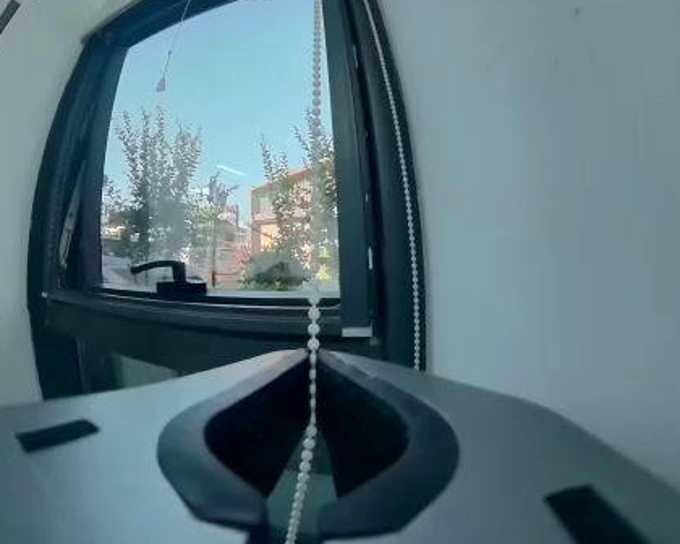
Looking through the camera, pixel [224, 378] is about 7.7 centimetres away.
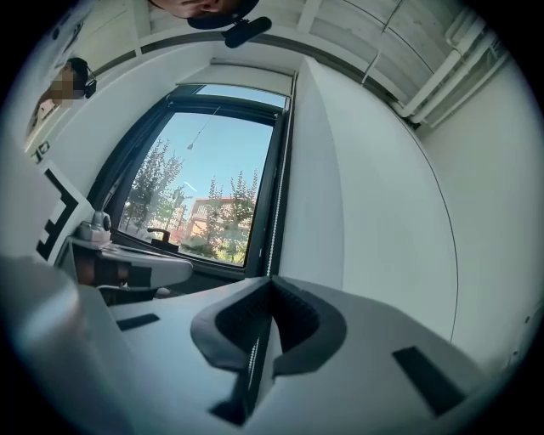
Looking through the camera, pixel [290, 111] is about 52.8 centimetres away.
